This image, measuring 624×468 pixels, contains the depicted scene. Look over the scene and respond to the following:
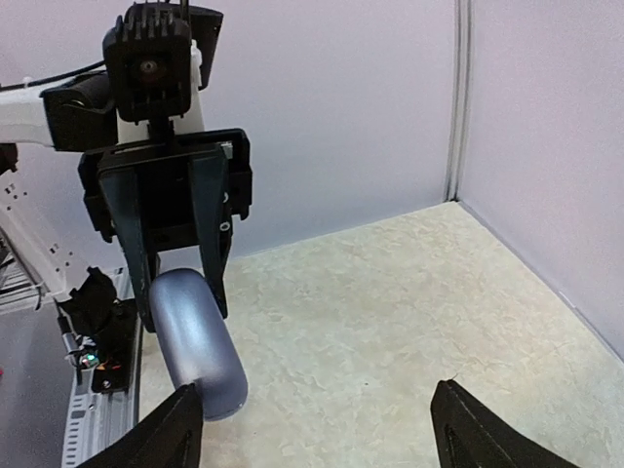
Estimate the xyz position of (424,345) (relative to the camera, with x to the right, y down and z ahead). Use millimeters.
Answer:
(162, 164, 448)

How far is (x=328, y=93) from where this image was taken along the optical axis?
574mm

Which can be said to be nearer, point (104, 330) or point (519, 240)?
point (104, 330)

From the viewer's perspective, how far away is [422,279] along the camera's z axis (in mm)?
555

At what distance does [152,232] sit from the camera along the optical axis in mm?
180

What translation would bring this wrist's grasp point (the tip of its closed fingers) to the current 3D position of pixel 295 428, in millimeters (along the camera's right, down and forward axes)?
(-23, 193, 276)

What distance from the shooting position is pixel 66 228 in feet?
1.90

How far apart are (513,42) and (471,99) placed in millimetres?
179

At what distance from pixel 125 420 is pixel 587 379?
2.220ft

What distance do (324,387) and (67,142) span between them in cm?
40.7

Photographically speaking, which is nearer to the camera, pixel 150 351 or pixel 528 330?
pixel 528 330

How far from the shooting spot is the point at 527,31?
1.356 ft

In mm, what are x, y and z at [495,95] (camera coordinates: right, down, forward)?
(358, -270, 548)

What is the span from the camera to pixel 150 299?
0.390 ft

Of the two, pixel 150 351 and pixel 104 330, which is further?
pixel 150 351

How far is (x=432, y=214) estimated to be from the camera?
2.326 ft

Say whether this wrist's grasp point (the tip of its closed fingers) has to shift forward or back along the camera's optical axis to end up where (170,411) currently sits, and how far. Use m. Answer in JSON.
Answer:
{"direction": "back", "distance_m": 0.020}

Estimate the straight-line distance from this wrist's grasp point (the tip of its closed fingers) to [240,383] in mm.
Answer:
28

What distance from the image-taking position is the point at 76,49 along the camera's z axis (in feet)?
1.30

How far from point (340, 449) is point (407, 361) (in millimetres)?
156

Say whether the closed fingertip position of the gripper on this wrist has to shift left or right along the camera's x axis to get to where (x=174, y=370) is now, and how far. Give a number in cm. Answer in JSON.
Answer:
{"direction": "left", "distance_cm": 4.9}

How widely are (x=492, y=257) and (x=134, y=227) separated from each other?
0.61 metres

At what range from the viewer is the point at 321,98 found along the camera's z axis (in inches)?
22.70

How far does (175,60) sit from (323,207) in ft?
1.95

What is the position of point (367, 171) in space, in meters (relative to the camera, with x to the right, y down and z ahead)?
(0.113, -0.130, 0.689)

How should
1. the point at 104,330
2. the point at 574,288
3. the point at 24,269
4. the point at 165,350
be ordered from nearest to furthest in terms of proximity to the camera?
1. the point at 165,350
2. the point at 104,330
3. the point at 574,288
4. the point at 24,269

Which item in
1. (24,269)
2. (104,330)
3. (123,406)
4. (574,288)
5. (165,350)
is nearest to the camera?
(165,350)
